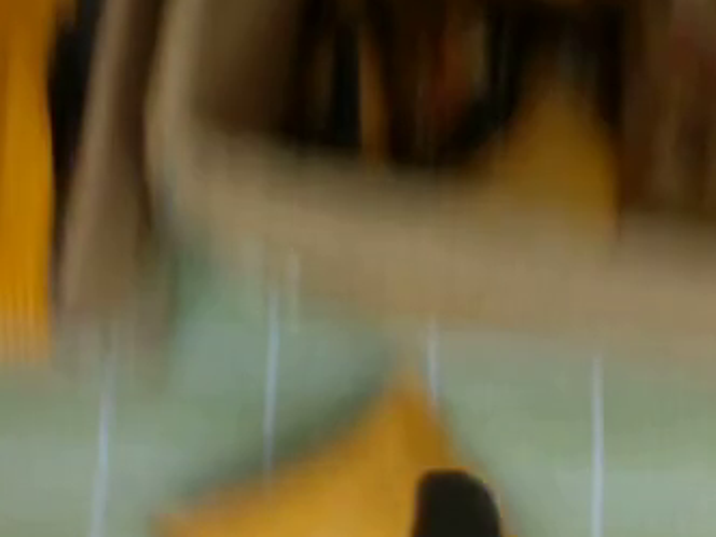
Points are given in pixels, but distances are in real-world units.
The distance separating pixel 686,471 and pixel 184,277 is roughly 15cm.
Between pixel 184,22 and pixel 650,466, the one closer to the camera is pixel 184,22.
Along the camera's viewing axis, pixel 686,471 is 37cm out.
As the crow flies, pixel 184,22 to pixel 676,436 is 20cm.
The range from the camera to pixel 676,436 is 38cm.
The direct distance between pixel 548,35 and pixel 650,466 works out to 13cm.
Measured from the camera, pixel 132,359 is 37cm away.
